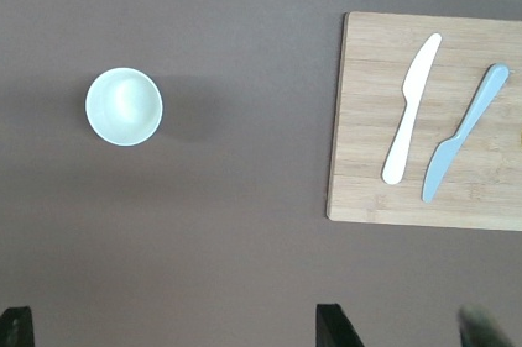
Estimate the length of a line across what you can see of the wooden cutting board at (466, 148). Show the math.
Physical size: about 23.3 cm
Edge pixels: (462, 226), (473, 20)
Apparent size = sqrt((473 - 462)^2 + (226 - 20)^2) = 206 px
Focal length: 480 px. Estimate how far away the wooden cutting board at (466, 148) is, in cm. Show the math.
Distance from the camera = focal length * physical size / apparent size = 480 * 23.3 / 206 = 54.3 cm
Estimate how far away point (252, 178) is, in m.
0.559
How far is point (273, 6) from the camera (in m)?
0.532
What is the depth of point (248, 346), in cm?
58.8
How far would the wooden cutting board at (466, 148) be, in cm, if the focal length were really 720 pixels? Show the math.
Distance from the camera = focal length * physical size / apparent size = 720 * 23.3 / 206 = 81.4 cm
